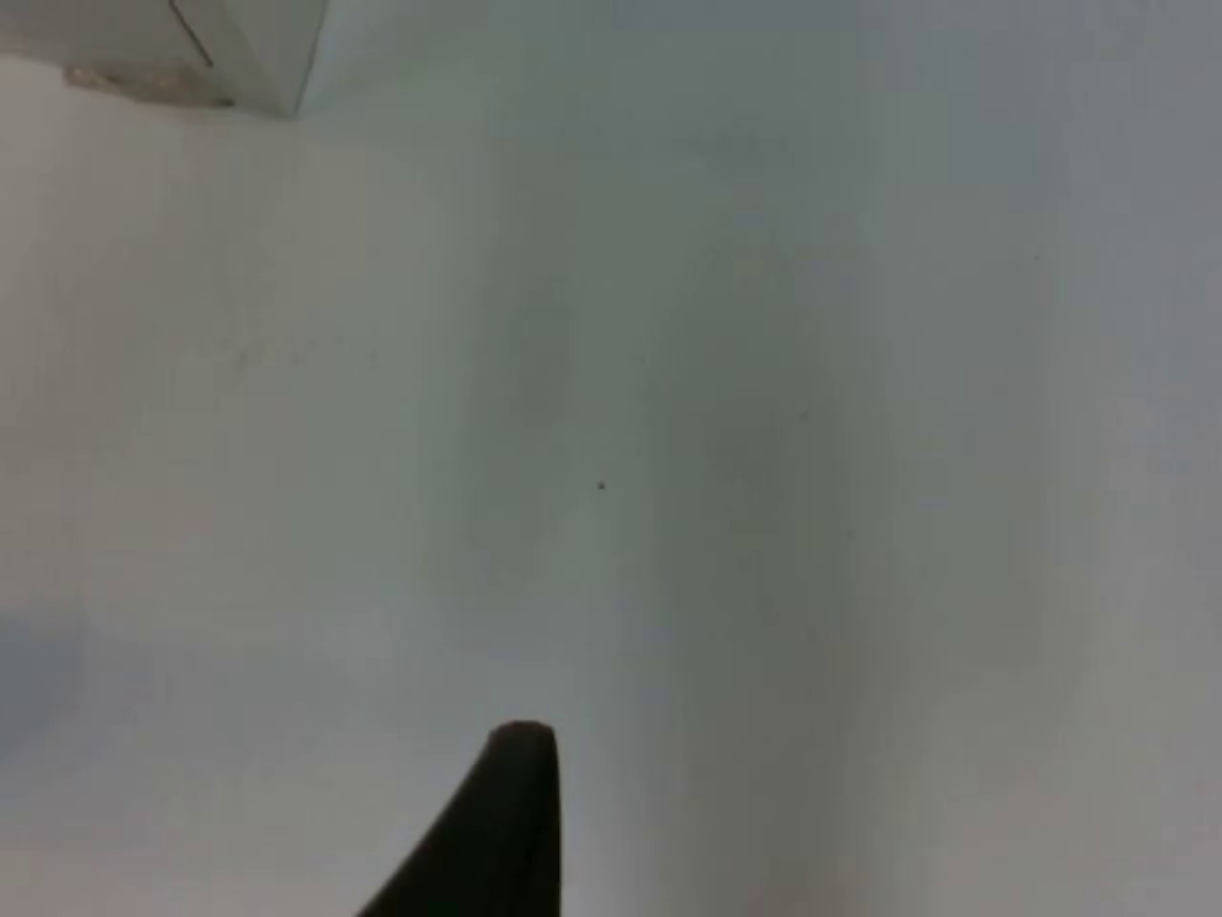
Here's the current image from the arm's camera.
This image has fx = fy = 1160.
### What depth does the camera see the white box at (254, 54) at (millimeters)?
326

